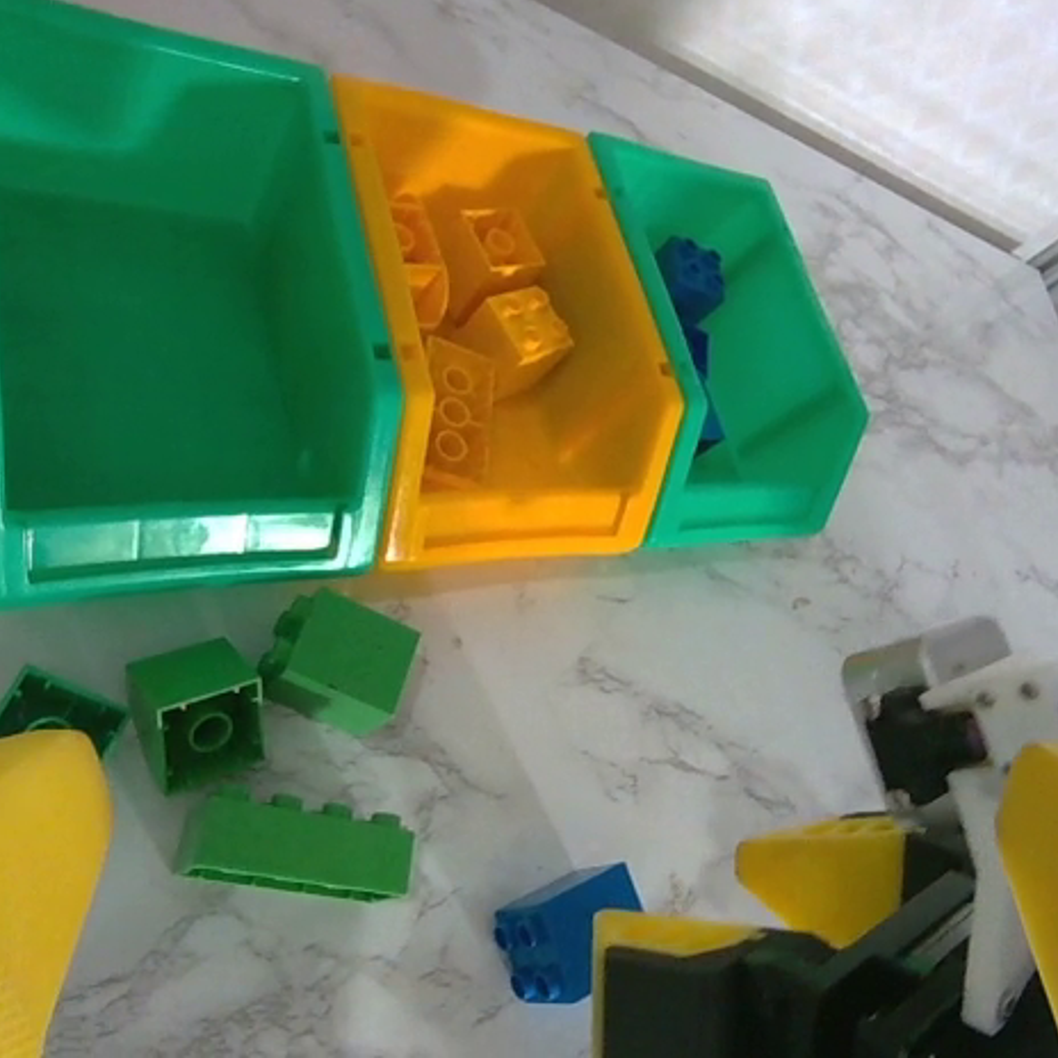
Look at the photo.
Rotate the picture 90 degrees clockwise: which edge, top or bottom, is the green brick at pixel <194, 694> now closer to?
top

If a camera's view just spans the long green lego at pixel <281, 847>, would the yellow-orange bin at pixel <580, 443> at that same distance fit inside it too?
no

